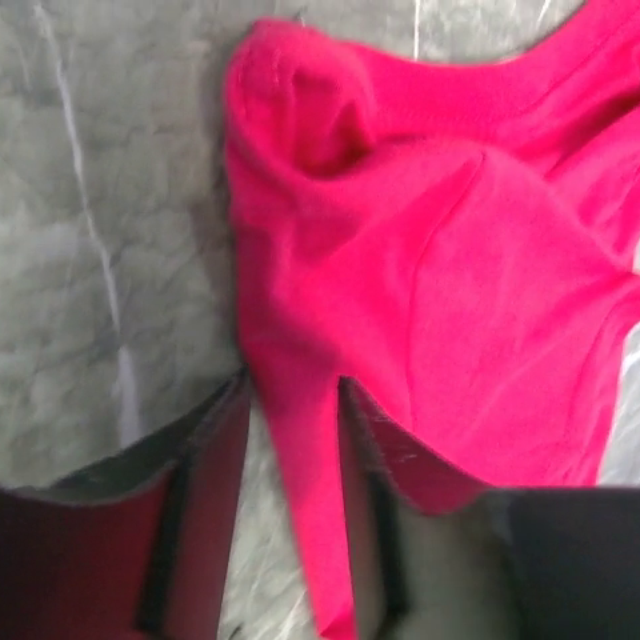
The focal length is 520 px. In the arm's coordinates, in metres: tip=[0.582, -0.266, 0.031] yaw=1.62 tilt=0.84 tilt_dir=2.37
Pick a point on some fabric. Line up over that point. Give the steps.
Fabric: at (439, 219)
Spot straight below the gripper: (281, 379)
Gap right in the picture: about 0.056 m
Gap up in the picture: about 0.042 m
Picture right, in the arm's axes = (cos(yaw), sin(yaw)) = (cos(1.62), sin(1.62)) = (-0.049, 0.999)
Picture up, in the arm's axes = (-sin(yaw), cos(yaw)) = (-0.999, -0.049)
Move = gap right * picture right + gap up * picture up = 0.056 * (-0.049, 0.999) + 0.042 * (-0.999, -0.049) = (-0.045, 0.054) m
Target = tip + move = (0.582, -0.266) + (-0.045, 0.054) = (0.537, -0.212) m
Distance to move = sqrt((-0.045)^2 + 0.054^2) = 0.070 m
Already lined up (within 0.02 m)? 0.070 >= 0.02, so no
